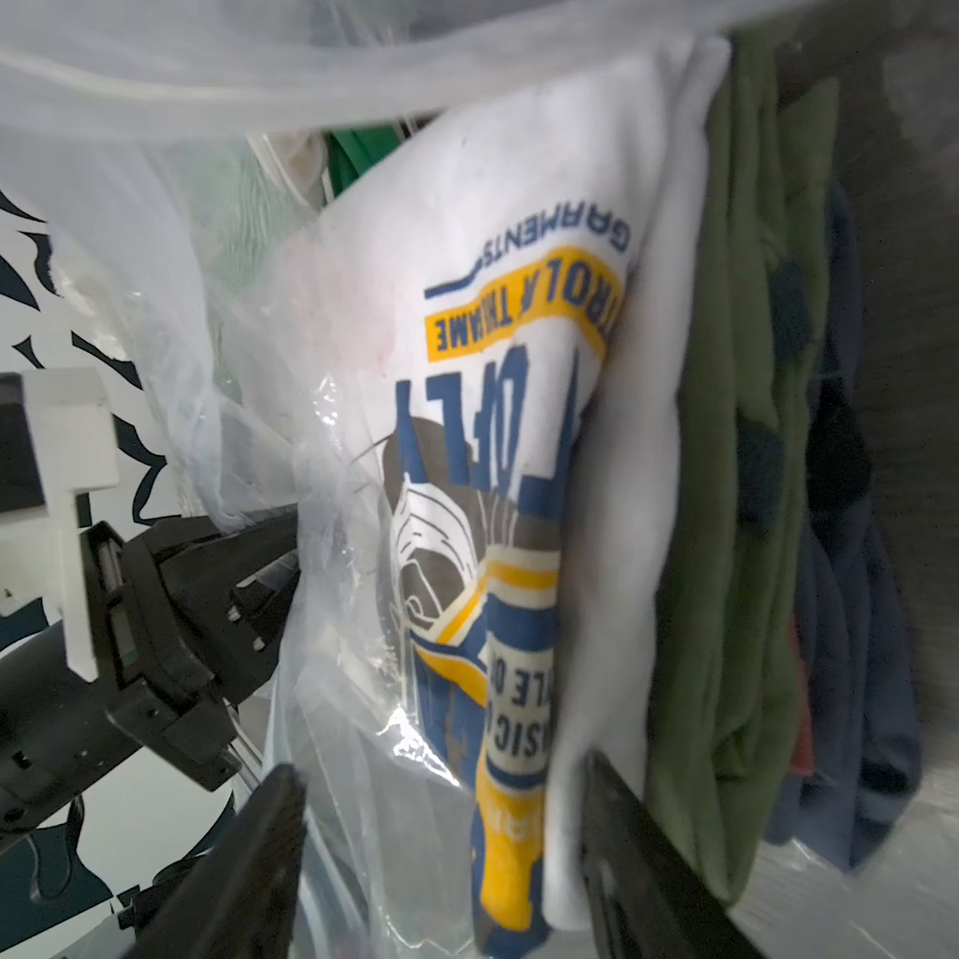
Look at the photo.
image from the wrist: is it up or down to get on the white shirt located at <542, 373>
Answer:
up
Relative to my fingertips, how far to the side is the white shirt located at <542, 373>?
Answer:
right by 0.5 inches
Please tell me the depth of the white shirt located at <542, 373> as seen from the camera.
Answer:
3.6 inches
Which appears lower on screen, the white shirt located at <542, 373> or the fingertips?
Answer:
the fingertips
